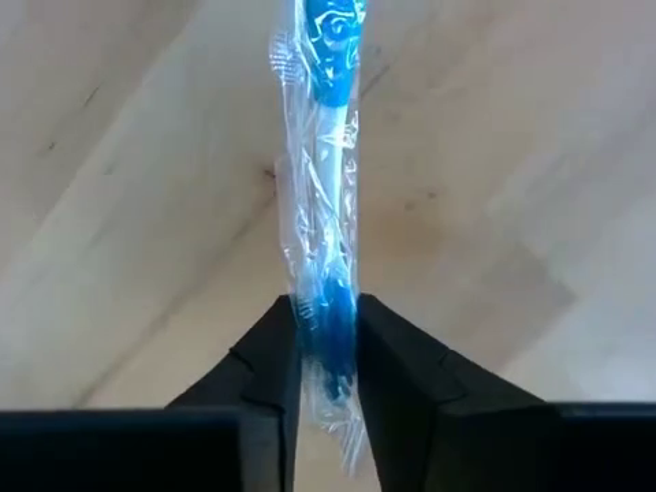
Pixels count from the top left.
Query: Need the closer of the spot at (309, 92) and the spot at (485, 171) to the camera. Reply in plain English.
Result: The spot at (309, 92) sits closer.
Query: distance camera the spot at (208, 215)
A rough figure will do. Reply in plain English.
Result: Its depth is about 0.12 meters.
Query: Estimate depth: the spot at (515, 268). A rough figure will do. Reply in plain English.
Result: It's 0.13 meters away.
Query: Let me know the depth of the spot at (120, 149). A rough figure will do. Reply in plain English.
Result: Approximately 0.11 meters.
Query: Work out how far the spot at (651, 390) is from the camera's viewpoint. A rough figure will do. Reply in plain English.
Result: The spot at (651, 390) sits about 0.15 meters away.
